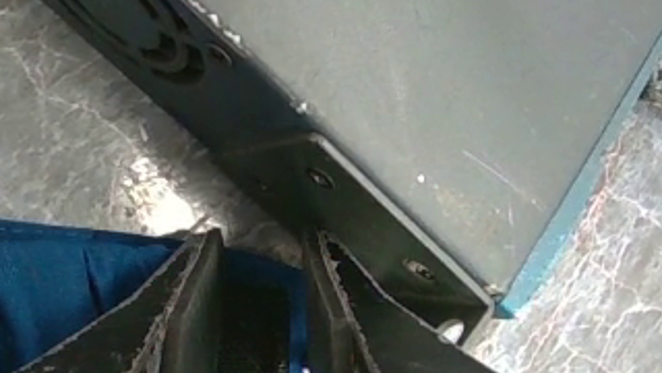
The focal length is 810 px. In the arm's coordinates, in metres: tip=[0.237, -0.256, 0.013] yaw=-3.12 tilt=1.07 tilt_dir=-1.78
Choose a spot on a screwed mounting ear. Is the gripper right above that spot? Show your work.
Screwed mounting ear: at (371, 241)
Where the gripper would land: (250, 252)
Gap right in the image ≈ 0.013 m
Gap up in the image ≈ 0.001 m
Image right, in the arm's axes = (cos(yaw), sin(yaw)) = (cos(-3.12), sin(-3.12)) = (-1.000, -0.022)
Image up, in the arm's axes = (-sin(yaw), cos(yaw)) = (0.022, -1.000)
Move = gap right × image right + gap up × image up = 0.013 × (-1.000, -0.022) + 0.001 × (0.022, -1.000) = (-0.013, -0.001) m
Goal = tip + move = (0.237, -0.256) + (-0.013, -0.001) = (0.224, -0.257) m
Length of the move = √((-0.013)² + (-0.001)²) = 0.013 m
Lined up (within 0.02 m)? 0.013 < 0.02, so yes
